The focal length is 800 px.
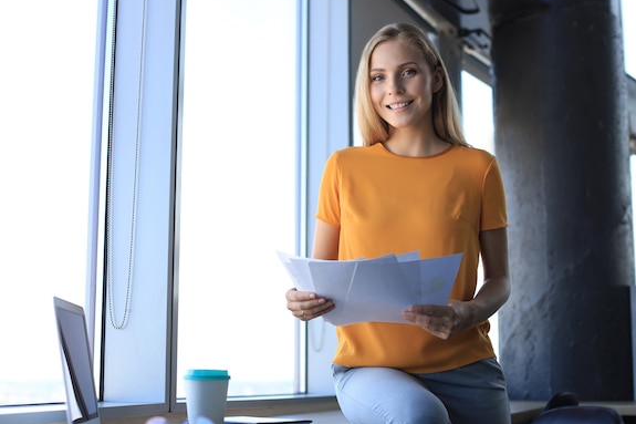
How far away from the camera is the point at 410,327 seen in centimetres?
187

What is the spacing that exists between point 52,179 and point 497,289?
122 centimetres

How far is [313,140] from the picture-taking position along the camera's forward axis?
3523 mm

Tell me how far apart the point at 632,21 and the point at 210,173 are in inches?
129

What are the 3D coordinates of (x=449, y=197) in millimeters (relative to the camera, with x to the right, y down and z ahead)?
(324, -35, 1957)

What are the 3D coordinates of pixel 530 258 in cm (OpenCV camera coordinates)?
(104, 23, 391)

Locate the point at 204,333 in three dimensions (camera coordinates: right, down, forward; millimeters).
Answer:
(-387, 413, 2713)

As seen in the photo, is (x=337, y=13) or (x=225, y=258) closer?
(x=225, y=258)

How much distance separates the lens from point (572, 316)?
149 inches

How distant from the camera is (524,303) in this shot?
390 cm

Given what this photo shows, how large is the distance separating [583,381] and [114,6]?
2679 mm

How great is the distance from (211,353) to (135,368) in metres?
0.45

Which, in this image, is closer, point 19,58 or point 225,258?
point 19,58

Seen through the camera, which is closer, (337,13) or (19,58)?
(19,58)

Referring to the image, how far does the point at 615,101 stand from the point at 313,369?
6.60ft

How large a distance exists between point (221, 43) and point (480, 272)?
2026 mm

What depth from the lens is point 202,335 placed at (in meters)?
2.71

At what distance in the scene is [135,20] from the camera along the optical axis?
96.3 inches

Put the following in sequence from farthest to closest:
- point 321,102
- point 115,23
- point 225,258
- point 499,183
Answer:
point 321,102, point 225,258, point 115,23, point 499,183

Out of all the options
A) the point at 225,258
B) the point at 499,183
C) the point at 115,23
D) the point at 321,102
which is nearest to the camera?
the point at 499,183

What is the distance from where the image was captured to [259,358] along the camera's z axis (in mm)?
3052

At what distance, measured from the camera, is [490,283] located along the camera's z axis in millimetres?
1996

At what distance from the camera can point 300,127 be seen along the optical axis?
11.5ft
